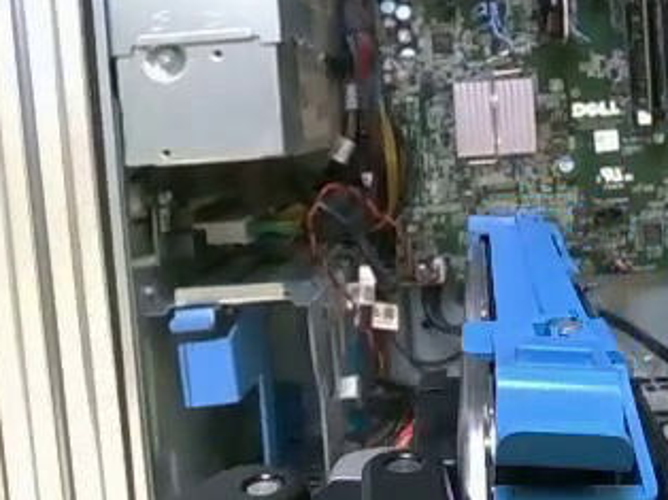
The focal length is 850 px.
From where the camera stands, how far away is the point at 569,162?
45.2 centimetres

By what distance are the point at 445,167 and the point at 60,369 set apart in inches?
10.64

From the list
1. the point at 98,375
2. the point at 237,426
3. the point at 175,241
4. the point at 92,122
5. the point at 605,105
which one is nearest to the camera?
the point at 92,122

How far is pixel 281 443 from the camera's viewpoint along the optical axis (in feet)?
1.40

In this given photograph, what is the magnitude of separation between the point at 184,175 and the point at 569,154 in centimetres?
21.0

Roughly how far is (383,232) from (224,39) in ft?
0.47

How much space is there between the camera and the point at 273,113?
0.33 metres

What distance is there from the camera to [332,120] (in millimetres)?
428

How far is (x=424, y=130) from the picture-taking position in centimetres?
46.9

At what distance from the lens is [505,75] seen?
455 millimetres

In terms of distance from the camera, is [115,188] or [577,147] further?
[577,147]

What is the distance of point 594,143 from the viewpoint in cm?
45.4

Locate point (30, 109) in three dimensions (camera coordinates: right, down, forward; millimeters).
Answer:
(-182, -86, 535)

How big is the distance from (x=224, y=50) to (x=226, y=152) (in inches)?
1.57

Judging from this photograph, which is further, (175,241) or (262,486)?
(175,241)

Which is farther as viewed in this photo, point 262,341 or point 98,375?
point 98,375

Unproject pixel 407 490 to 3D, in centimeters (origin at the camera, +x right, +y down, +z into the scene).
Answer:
(0.9, 2.9, 10.5)

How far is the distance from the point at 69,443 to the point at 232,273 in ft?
0.81

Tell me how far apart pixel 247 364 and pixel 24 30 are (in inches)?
10.93

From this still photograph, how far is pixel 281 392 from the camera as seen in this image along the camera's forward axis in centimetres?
41.5

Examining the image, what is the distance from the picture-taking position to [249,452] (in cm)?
42.5

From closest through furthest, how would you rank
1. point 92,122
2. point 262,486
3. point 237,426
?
point 262,486 → point 92,122 → point 237,426

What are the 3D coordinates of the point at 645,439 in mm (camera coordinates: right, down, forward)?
(42, 26, 112)
